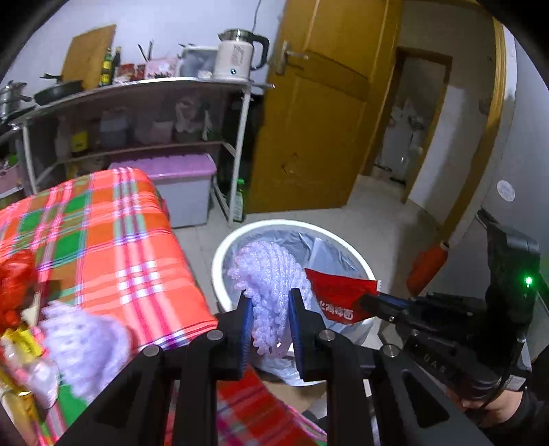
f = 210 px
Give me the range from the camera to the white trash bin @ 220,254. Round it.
29 cm.
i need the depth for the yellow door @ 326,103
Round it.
95 cm.
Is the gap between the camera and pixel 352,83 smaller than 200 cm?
Yes.
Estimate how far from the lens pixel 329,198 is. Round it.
145 cm.
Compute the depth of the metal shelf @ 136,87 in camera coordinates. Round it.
50 cm.
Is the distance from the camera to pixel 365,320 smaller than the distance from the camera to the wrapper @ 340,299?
No.
